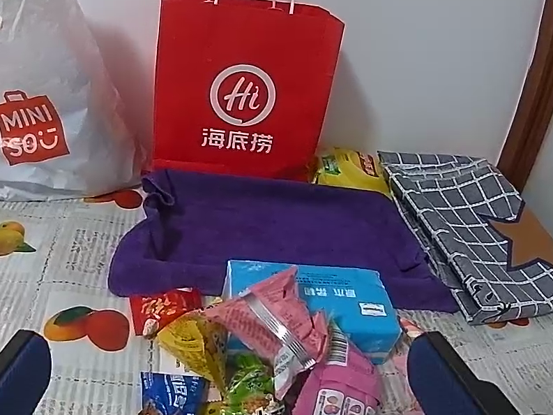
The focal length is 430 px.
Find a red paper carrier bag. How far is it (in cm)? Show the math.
Pixel: (243, 68)
Edge pixels: (156, 63), (333, 76)
Size in pixels = √((333 − 156)² + (76 − 63)²) = 177 px
Actual size ≈ 22.6 cm
Distance from the camera = focal length × actual size / size in pixels = 430 × 22.6 / 177 = 54.9 cm
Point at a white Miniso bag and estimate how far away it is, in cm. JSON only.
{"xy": [29, 103], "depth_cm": 46.6}
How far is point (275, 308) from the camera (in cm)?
30.2
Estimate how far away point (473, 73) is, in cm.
65.5
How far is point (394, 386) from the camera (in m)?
0.362
